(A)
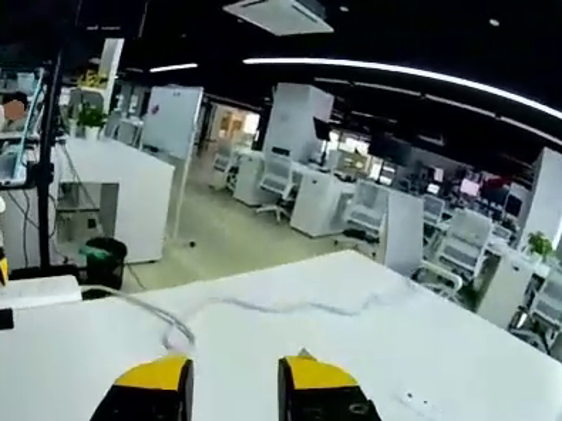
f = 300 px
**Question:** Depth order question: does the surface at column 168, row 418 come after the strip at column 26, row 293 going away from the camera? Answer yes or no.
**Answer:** No.

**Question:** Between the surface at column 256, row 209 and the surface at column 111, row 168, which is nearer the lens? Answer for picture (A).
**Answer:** The surface at column 111, row 168.

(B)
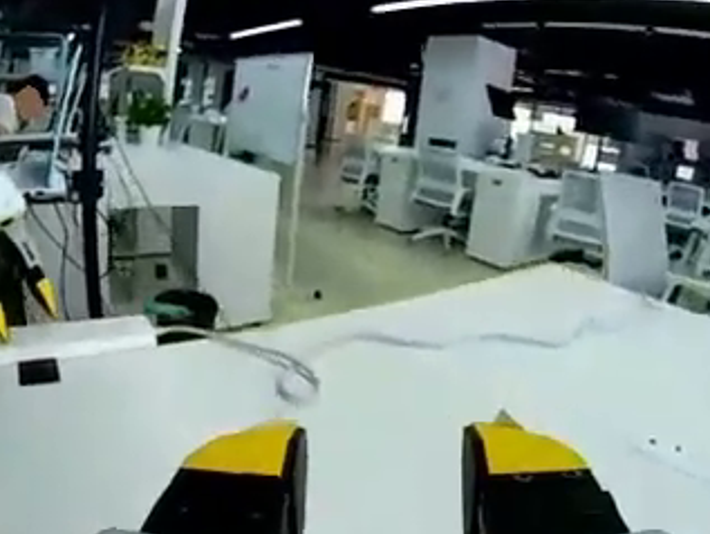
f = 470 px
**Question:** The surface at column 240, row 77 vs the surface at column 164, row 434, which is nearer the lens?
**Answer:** The surface at column 164, row 434.

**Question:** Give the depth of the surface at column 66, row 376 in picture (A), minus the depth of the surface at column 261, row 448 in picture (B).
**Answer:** 169 millimeters.

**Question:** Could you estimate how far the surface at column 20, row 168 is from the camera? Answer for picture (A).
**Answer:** Roughly 570 millimeters.

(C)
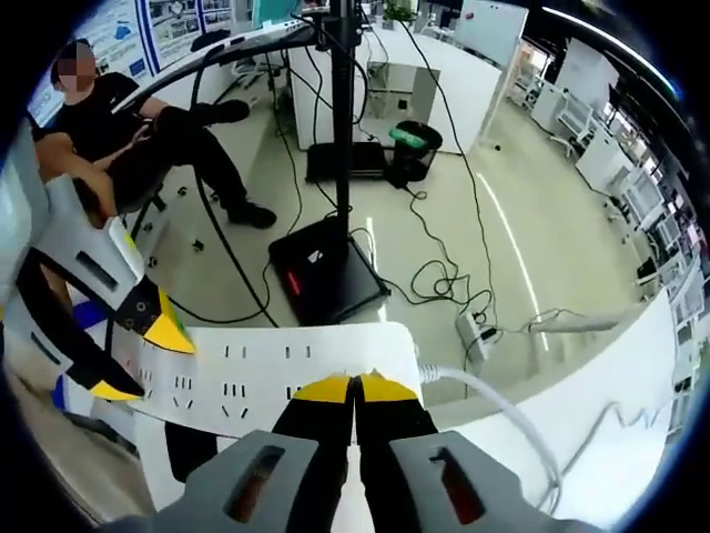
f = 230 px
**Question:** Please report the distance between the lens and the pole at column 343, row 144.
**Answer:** Roughly 478 millimeters.

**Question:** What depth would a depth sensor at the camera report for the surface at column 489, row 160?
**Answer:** Roughly 1468 millimeters.

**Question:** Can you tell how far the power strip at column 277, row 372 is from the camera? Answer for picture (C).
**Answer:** Roughly 122 millimeters.

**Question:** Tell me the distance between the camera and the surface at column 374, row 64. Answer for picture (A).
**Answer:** Roughly 3748 millimeters.

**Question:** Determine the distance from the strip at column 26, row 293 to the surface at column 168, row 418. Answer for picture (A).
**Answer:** Roughly 497 millimeters.

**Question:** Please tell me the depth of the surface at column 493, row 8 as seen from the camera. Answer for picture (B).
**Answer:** Roughly 4389 millimeters.

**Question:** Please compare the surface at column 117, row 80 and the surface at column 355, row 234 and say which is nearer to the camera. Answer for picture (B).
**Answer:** The surface at column 117, row 80.

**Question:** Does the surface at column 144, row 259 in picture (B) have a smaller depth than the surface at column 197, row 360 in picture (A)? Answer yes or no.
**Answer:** No.

